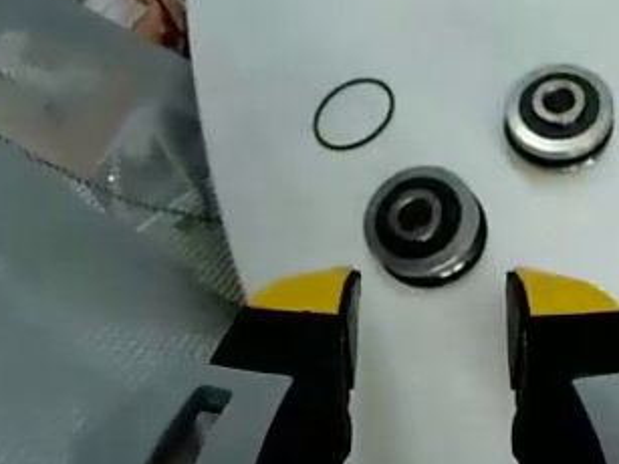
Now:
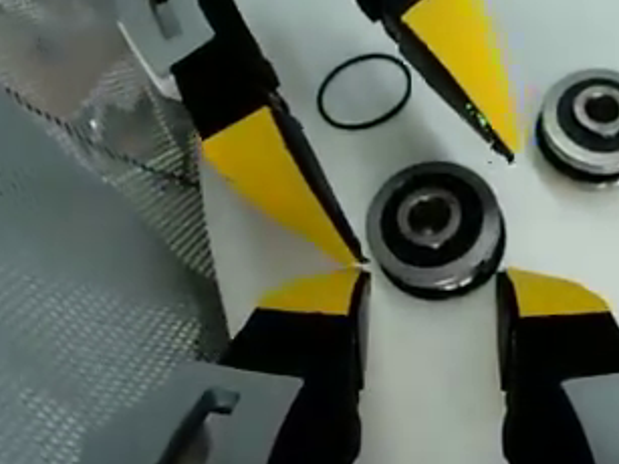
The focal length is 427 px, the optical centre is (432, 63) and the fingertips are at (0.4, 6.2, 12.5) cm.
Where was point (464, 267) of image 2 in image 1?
[451, 255]
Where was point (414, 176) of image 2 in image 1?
[399, 182]
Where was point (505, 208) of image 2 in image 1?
[482, 200]
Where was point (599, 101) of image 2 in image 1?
[556, 94]
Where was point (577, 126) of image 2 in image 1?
[537, 119]
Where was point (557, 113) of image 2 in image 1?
[519, 110]
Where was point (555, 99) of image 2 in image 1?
[516, 97]
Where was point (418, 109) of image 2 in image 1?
[401, 124]
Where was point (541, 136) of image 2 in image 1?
[508, 132]
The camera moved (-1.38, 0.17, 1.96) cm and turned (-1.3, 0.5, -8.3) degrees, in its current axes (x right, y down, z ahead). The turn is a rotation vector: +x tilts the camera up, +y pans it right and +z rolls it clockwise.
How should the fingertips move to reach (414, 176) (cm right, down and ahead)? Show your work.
In image 1: (399, 182)
Lens distortion: small
Without the rotation = (399, 182) rotated by (1.3, -0.5, 8.3) degrees = (379, 166)
Shift in x = 379 − 414 = -35 px
Pixels from centre = 379 − 432 = -53 px
Depth = (focal length × move right − pixels from centre × move ahead) / shift = (427 × (-1.38) − (-53) × 1.96) / (-35) = (-589.26 − (-103.88)) / (-35) = -485.38 / (-35) = 13.9 cm
Right of the camera = (x − centre x) × depth / focal length = (414 − 432) × 13.9 / 427 = -0.6 cm
Down from the camera = (y − centre y) × depth / focal length = (176 − 63) × 13.9 / 427 = 3.7 cm
From the fingertips = (right, down, depth) − fingertips = (-0.6, 3.7, 13.9) − (0.4, 6.2, 12.5) = (-1.0, -2.5, 1.4) cm
Is that point where the fingertips would close? no
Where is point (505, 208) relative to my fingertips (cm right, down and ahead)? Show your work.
In image 1: (482, 200)
Lens distortion: small
Without the rotation = (482, 200) rotated by (1.3, -0.5, 8.3) degrees = (458, 195)
Shift in x = 458 − 505 = -47 px
Pixels from centre = 458 − 432 = 26 px
Depth = (focal length × move right − pixels from centre × move ahead) / shift = (427 × (-1.38) − 26 × 1.96) / (-47) = (-589.26 − 50.96) / (-47) = -640.22 / (-47) = 13.6 cm
Right of the camera ≈ 2.4 cm
Down from the camera ≈ 4.9 cm
From the fingertips = (right, down, depth) − fingertips = (2.4, 4.9, 13.6) − (0.4, 6.2, 12.5) = (2.0, -1.3, 1.1) cm
Is that point where the fingertips would close? maybe
